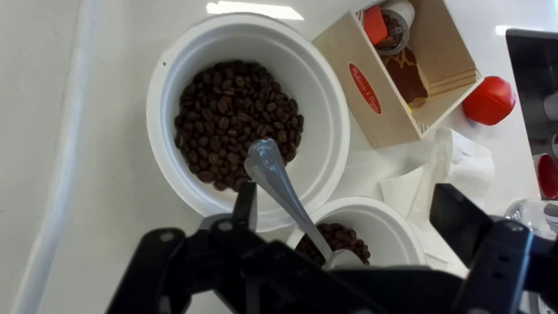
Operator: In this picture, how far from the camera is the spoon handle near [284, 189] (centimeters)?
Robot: Its depth is about 20.5 centimeters.
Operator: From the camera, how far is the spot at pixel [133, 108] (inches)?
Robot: Looks like 9.7 inches.
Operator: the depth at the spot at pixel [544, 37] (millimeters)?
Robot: Roughly 558 millimeters.
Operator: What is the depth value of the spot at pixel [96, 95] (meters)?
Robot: The camera is 0.237 meters from the spot at pixel [96, 95].
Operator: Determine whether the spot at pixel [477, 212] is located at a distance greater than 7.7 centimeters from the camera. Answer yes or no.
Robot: yes
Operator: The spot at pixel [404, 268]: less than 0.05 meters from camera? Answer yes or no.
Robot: no
